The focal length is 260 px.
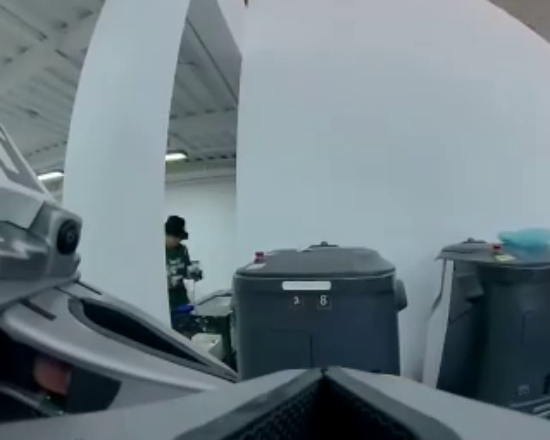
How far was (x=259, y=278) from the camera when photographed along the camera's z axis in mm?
742

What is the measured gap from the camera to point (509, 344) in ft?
2.04

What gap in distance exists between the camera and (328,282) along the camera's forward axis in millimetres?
698

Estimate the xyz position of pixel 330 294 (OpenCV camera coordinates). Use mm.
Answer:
(151, 208, 696)

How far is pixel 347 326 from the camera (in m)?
0.69

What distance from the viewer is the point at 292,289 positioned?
2.360ft

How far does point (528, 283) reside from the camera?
2.009 ft

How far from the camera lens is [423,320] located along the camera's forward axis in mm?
1134

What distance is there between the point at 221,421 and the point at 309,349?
73.0 centimetres

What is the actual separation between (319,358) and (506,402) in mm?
772

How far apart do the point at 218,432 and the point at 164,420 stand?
0.02m

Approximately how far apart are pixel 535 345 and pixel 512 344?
10.8 cm

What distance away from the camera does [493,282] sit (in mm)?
699

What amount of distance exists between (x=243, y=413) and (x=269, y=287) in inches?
26.75

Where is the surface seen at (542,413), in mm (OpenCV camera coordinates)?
(1034, 775, 528)

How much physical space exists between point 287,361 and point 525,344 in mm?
858

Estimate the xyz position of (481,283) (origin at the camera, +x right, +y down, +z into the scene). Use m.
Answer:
(0.753, 0.228, 0.748)

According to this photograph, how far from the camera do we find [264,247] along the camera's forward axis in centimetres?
127.8
